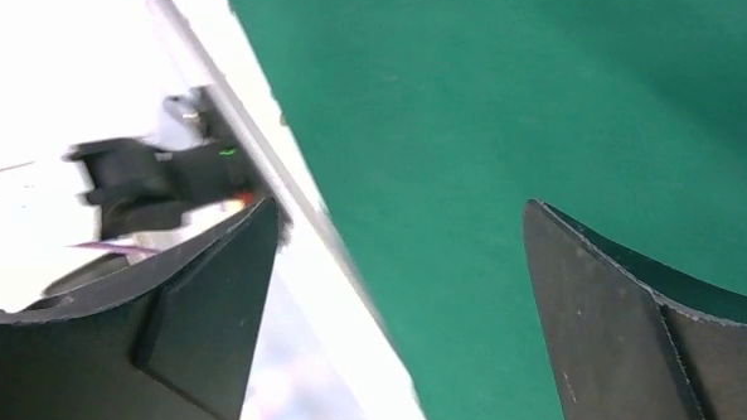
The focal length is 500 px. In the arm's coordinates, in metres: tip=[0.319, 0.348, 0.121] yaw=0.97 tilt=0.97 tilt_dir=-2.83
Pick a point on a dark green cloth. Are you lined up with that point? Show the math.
Dark green cloth: pixel (490, 25)
Spot straight below the gripper: (585, 137)
Offset right in the image ≈ -0.055 m
Offset up in the image ≈ 0.043 m
Image right, in the arm's axes = (cos(yaw), sin(yaw)) = (cos(0.97), sin(0.97)) = (0.565, 0.825)
Image up, in the arm's axes = (-sin(yaw), cos(yaw)) = (-0.825, 0.565)
Move = offset right × image right + offset up × image up = -0.055 × (0.565, 0.825) + 0.043 × (-0.825, 0.565) = (-0.067, -0.021) m
New position = tip + move = (0.319, 0.348) + (-0.067, -0.021) = (0.252, 0.327) m
Distance to move = √((-0.067)² + (-0.021)²) = 0.070 m
Lined up (within 0.02 m)? 0.070 ≥ 0.02, so no
